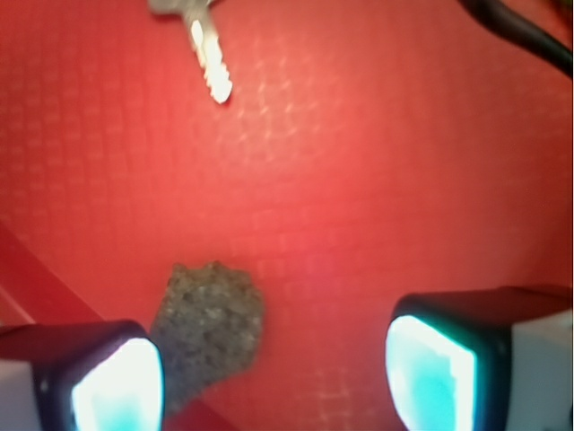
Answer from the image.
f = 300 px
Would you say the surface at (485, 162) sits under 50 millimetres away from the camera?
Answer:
No
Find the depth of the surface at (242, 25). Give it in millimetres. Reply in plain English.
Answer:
The picture puts the surface at (242, 25) at a depth of 92 millimetres.
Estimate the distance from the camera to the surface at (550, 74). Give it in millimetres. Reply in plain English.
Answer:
Looking through the camera, the surface at (550, 74) is about 89 millimetres away.
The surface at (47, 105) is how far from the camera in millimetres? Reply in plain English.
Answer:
In camera coordinates, the surface at (47, 105) has a depth of 96 millimetres.
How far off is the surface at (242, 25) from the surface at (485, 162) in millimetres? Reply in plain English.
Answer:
Going straight from the surface at (485, 162) to the surface at (242, 25) covers 90 millimetres.
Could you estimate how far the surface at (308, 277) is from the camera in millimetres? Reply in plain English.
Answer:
The picture puts the surface at (308, 277) at a depth of 94 millimetres.
